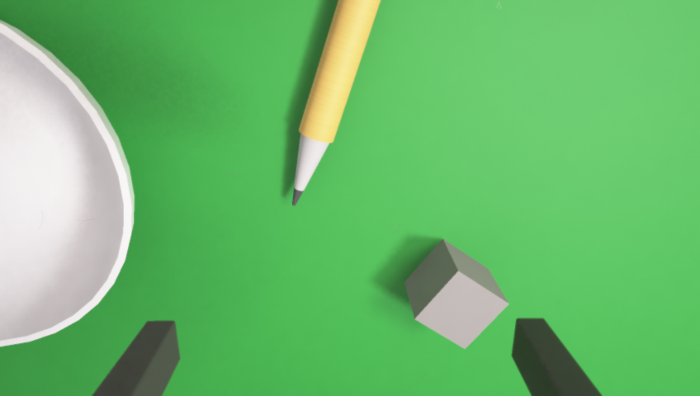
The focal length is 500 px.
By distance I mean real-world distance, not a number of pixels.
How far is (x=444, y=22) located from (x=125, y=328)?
231 millimetres

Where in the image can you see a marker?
[332,84]

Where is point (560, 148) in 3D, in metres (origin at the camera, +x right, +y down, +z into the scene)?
(0.104, -0.024, 0.246)

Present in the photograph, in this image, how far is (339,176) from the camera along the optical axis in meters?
0.25

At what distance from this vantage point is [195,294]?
0.880 feet

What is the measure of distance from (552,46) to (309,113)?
0.12m

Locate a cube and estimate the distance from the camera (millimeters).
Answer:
(454, 294), 237 millimeters

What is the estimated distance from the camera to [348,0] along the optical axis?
0.20 m

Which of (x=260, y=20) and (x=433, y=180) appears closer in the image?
(x=260, y=20)

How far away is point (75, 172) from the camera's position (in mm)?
234

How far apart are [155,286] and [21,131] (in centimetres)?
9.8

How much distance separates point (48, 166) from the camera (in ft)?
0.76

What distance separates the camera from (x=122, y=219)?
21.9 cm

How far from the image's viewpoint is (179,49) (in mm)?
219

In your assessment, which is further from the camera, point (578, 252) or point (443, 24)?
point (578, 252)

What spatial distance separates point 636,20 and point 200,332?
0.27 m

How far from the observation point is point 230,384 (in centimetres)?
29.4

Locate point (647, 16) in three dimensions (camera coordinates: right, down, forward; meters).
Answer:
(0.134, -0.082, 0.224)
